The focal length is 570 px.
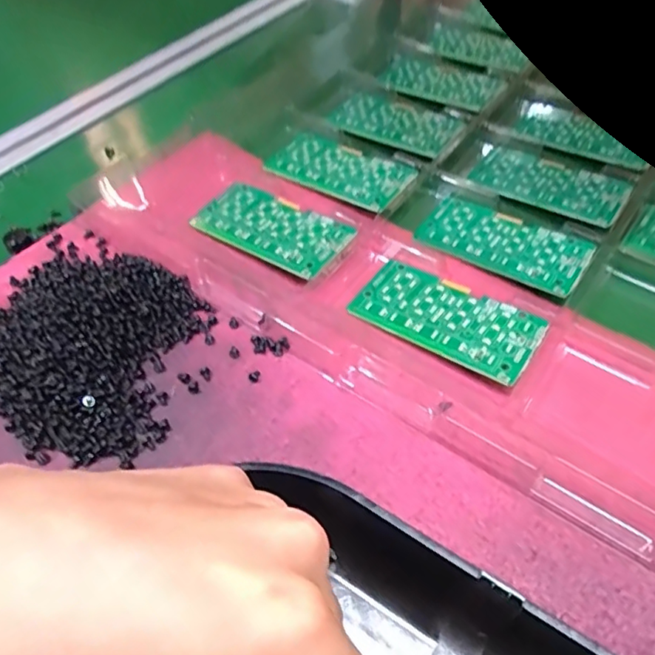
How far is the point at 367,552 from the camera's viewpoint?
223 millimetres

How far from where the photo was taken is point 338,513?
22.4 cm

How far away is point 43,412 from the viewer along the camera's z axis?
27.0cm

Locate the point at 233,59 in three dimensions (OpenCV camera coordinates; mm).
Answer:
(-80, -227, 485)

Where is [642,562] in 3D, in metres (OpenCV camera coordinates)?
(0.128, 0.095, 0.232)

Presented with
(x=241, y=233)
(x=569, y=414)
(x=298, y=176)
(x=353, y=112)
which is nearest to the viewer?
(x=569, y=414)

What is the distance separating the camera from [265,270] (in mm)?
323

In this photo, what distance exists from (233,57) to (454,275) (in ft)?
0.98

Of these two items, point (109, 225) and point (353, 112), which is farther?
point (353, 112)

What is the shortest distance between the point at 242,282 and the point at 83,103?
0.834 ft

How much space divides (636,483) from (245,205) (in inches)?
10.20

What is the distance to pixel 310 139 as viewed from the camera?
402mm

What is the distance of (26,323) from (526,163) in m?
0.32

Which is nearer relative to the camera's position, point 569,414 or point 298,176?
point 569,414

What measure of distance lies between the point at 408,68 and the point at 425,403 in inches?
12.16

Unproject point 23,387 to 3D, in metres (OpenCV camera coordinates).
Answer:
(-0.146, 0.029, 0.276)

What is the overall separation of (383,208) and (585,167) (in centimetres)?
14.5

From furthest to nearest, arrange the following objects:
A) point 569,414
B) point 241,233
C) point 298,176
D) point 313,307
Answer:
point 298,176
point 241,233
point 313,307
point 569,414

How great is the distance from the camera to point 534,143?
0.40 metres

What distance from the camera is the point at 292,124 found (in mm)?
417

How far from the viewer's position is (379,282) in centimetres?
31.9

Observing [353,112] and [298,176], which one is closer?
[298,176]

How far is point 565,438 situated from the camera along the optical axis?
0.27 m
